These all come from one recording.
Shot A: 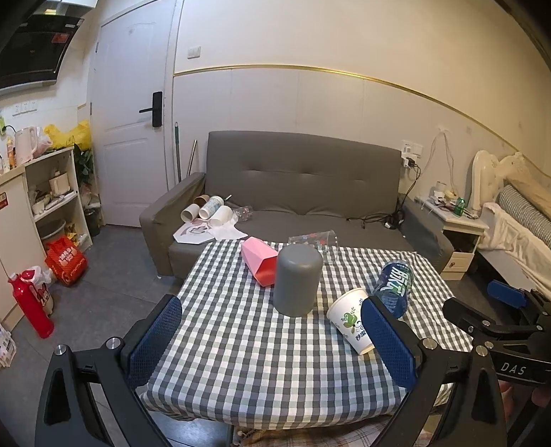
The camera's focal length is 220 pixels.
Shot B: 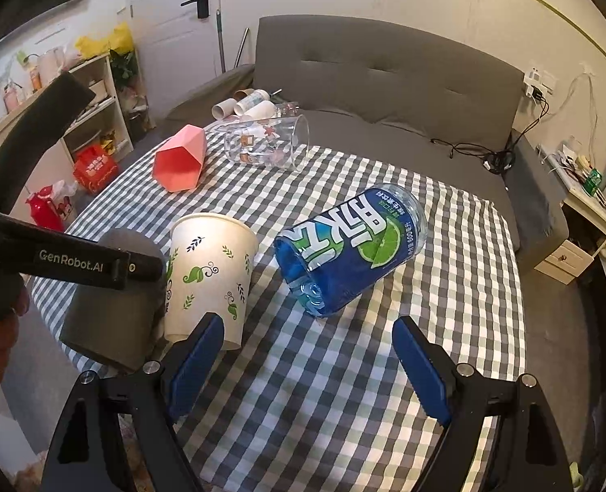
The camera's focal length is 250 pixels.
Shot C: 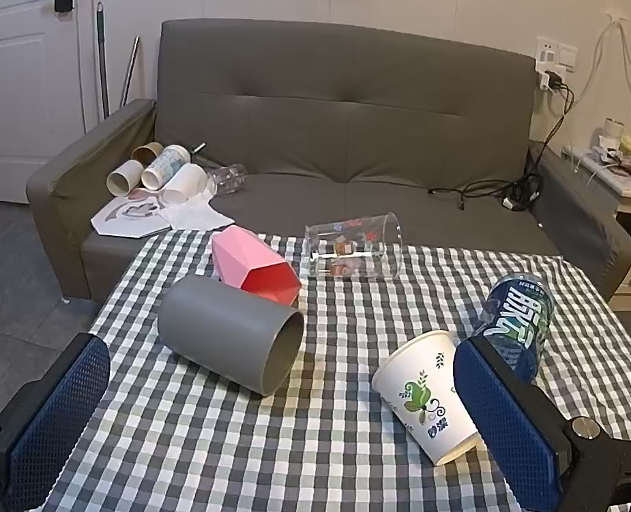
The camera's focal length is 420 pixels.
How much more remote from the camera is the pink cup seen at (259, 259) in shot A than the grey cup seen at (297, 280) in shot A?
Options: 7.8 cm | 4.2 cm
7.8 cm
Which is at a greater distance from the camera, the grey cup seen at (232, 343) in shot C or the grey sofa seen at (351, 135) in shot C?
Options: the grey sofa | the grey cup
the grey sofa
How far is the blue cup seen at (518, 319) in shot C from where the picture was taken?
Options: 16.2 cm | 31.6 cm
31.6 cm
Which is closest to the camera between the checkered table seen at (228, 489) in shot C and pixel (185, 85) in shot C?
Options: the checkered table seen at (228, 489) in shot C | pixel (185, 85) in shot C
the checkered table seen at (228, 489) in shot C
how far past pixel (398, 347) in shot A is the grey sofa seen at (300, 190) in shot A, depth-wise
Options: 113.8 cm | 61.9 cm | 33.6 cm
113.8 cm
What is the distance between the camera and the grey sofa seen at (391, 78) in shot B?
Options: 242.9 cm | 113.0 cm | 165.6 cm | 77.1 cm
77.1 cm
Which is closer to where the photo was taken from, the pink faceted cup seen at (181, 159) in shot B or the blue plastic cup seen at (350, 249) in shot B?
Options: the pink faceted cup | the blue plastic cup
the blue plastic cup
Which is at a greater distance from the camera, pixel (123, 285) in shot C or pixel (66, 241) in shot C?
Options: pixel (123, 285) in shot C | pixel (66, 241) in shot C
pixel (66, 241) in shot C
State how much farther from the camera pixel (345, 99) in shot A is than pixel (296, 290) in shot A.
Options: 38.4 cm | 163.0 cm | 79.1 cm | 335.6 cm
79.1 cm
